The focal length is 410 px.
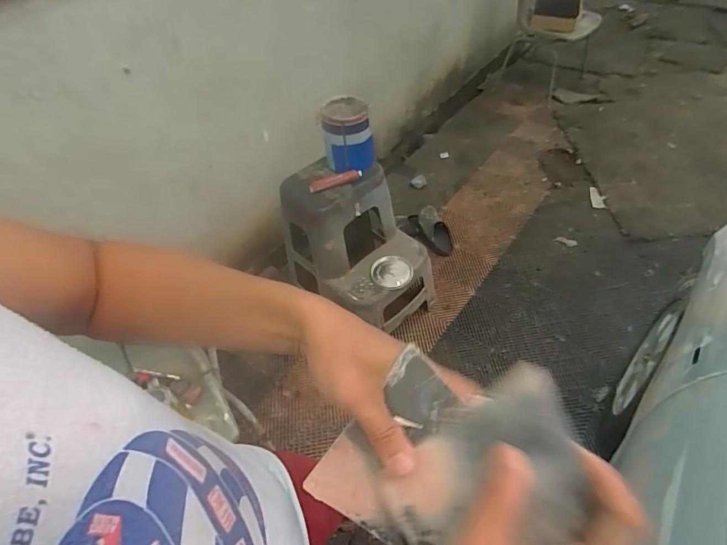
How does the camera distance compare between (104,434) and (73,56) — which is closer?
(104,434)

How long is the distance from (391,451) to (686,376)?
0.765 meters

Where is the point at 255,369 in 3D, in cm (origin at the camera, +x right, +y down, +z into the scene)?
(-41.9, 38.5, 166.3)

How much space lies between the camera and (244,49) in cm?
147.9

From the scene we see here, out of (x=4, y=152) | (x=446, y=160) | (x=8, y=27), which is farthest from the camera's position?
(x=446, y=160)

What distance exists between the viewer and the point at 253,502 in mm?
382

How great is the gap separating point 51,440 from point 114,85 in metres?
1.283

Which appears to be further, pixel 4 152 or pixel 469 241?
pixel 469 241

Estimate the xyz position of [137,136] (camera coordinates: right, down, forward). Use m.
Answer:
(-0.687, -0.418, 1.317)

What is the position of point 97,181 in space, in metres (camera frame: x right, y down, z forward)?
(-0.785, -0.271, 1.282)

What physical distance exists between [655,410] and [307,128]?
1640 mm

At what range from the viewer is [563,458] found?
237 millimetres

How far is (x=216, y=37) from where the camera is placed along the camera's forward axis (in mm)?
1370

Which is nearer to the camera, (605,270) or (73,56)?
(73,56)

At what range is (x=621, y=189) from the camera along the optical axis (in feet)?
6.596

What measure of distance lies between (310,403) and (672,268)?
5.339 feet

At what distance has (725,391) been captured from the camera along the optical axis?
0.632 m

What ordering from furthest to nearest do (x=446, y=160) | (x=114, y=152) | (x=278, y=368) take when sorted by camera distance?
(x=446, y=160) → (x=278, y=368) → (x=114, y=152)

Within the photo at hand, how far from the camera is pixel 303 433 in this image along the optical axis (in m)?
1.426

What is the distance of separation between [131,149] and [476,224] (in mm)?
1476

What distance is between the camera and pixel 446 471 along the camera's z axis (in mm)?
280

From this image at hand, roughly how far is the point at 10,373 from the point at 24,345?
23mm

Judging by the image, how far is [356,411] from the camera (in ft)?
0.934
